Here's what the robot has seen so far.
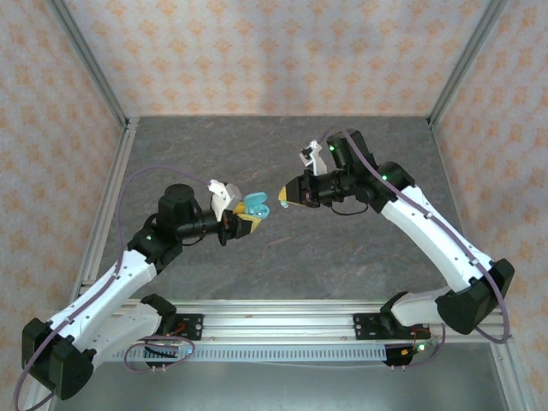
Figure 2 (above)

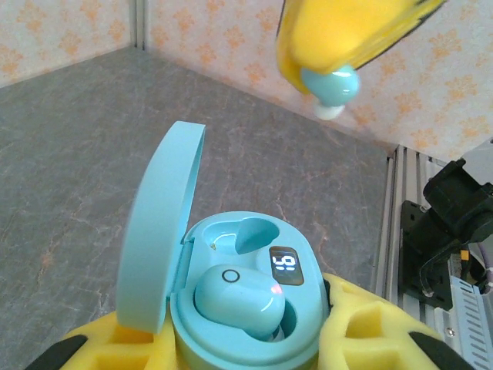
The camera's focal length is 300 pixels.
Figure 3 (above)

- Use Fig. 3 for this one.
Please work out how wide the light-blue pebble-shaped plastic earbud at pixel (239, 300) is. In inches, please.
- 0.5 in
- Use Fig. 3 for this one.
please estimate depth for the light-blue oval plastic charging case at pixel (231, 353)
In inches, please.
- 2.3 in
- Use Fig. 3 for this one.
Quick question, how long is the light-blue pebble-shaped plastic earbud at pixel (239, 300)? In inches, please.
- 0.8 in
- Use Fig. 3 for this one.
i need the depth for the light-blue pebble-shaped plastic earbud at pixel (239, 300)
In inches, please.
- 2.5 in
